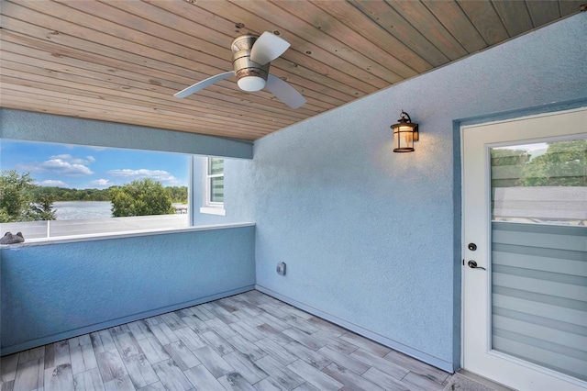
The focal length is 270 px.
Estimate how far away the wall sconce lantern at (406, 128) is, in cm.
242.4
